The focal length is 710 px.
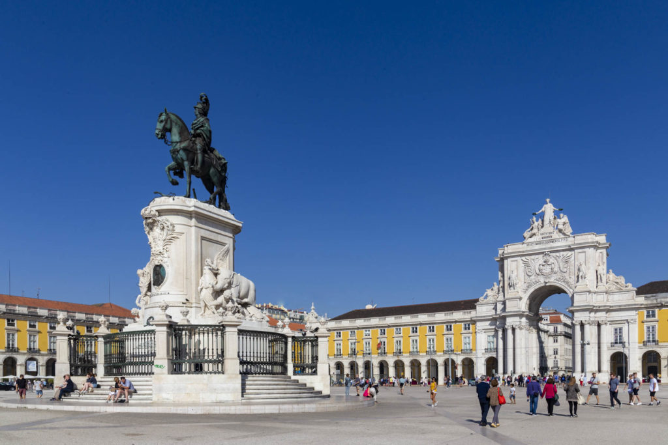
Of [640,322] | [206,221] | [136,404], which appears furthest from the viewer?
[640,322]

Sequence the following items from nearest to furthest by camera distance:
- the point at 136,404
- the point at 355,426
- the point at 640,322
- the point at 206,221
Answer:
the point at 355,426, the point at 136,404, the point at 206,221, the point at 640,322

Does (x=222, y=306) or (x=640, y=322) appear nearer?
(x=222, y=306)

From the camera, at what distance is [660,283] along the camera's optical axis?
78.8 m

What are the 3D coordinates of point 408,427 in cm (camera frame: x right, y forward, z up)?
(149, 1427, -411)

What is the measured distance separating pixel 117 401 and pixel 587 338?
201ft

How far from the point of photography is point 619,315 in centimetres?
7094

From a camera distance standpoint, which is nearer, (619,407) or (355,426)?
(355,426)

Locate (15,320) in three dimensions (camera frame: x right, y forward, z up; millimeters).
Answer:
(-30040, 67250, -9286)

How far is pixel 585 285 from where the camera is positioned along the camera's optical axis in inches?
2825

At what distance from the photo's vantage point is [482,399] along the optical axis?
49.6 feet

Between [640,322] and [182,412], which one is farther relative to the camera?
[640,322]

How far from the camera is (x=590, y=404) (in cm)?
2573

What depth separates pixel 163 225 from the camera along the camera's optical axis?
20.2 meters

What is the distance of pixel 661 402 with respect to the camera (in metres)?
28.1

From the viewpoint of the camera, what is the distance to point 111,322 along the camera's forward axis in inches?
2931

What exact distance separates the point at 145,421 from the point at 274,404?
4.11 m

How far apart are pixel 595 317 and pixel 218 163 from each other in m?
58.0

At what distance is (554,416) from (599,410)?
4.05 meters

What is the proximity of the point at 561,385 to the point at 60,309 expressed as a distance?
164 feet

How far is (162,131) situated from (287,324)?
24.2 feet

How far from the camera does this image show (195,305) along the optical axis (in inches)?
784

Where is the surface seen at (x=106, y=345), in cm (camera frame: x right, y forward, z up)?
(-661, 2073, -358)
